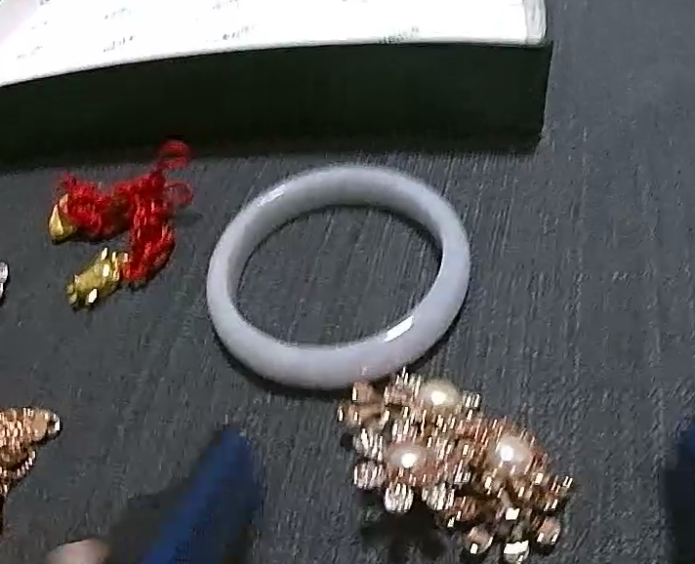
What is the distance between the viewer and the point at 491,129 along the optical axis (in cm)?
18.3

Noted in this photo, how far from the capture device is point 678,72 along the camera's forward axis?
196 mm

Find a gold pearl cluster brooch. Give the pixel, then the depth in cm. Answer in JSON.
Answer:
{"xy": [456, 463], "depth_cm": 10.9}

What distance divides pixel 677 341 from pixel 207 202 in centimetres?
14.2

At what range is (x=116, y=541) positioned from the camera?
0.264 feet

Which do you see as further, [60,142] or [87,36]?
[87,36]

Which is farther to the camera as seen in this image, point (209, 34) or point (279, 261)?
point (209, 34)

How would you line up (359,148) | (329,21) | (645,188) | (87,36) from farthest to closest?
(87,36) > (329,21) > (359,148) > (645,188)

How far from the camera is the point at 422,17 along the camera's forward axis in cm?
24.0

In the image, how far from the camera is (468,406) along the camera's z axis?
0.400 feet

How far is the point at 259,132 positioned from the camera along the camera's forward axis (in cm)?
20.2

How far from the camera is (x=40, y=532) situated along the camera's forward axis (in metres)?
0.125

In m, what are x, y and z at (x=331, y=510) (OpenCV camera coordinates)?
(-0.005, 0.048, 0.120)

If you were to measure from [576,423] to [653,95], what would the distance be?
135 mm

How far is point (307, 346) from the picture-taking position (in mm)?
135

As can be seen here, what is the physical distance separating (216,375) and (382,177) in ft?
0.231

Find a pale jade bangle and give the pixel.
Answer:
[339,291]

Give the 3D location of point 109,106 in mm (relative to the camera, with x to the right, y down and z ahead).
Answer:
(-89, -62, 201)

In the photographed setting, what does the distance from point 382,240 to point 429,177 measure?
0.028m
